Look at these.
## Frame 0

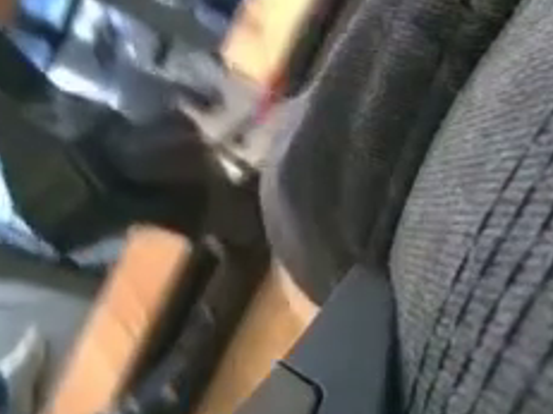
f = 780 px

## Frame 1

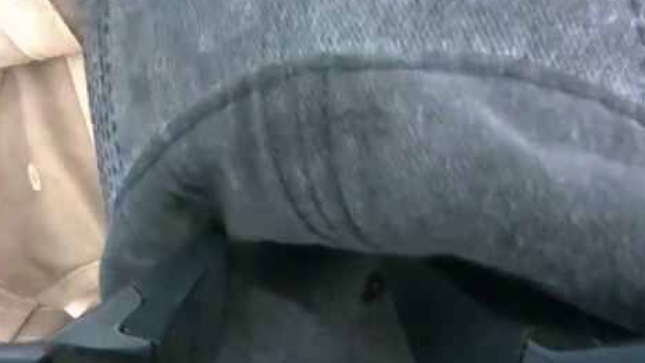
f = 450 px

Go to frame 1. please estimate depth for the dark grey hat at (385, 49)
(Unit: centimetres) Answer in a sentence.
The camera is separated from the dark grey hat at (385, 49) by 7.0 cm.
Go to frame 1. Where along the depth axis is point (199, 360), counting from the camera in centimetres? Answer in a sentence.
The image puts point (199, 360) at a depth of 7.8 cm.
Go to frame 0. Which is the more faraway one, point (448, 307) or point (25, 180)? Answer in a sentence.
Between point (448, 307) and point (25, 180), the more distant from the lens is point (25, 180).
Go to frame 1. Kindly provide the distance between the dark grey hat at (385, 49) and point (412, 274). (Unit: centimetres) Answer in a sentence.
The distance of the dark grey hat at (385, 49) from point (412, 274) is about 4.6 cm.
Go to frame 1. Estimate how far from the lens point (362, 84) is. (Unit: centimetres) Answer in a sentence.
The depth of point (362, 84) is 7.1 cm.
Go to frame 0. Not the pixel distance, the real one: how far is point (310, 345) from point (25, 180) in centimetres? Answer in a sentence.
The distance of point (310, 345) from point (25, 180) is about 40.0 cm.
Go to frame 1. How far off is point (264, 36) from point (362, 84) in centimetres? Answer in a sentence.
The direct distance between point (362, 84) and point (264, 36) works out to 1.8 cm.
